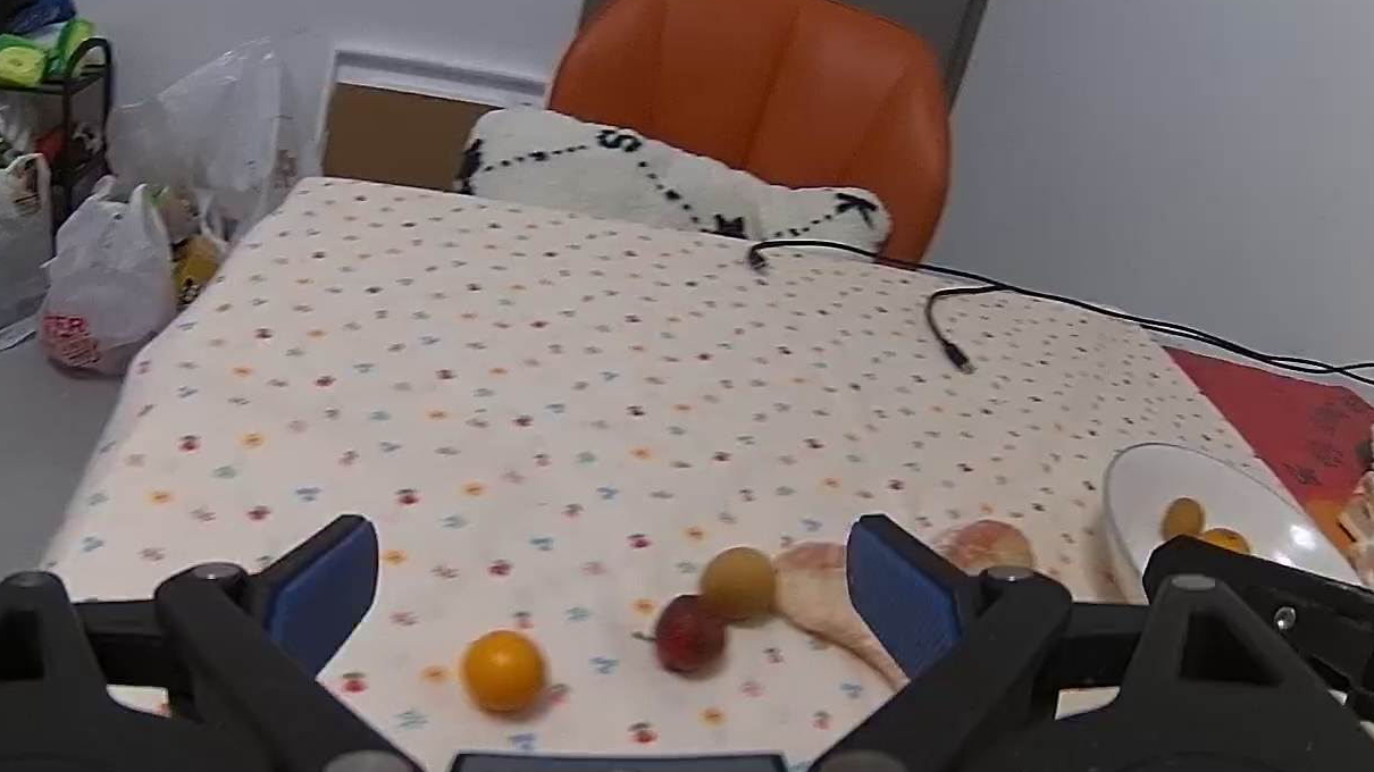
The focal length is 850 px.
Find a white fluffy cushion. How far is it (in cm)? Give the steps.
Location: (526, 154)
Opposite edges: (467, 146), (888, 217)
Span in pixels = sqrt((888 - 467)^2 + (217 - 146)^2) = 427 px
Physical span: about 47.8 cm
Depth = focal length * physical span / span in pixels = 850 * 47.8 / 427 = 95.2 cm
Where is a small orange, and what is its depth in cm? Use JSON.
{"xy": [501, 668], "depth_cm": 23.1}
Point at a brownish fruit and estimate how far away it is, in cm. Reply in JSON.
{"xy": [740, 580], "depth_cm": 28.8}
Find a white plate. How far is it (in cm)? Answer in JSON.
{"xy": [1145, 478], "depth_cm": 39.0}
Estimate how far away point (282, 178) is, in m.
1.510
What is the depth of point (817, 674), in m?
0.278
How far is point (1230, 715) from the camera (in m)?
0.055
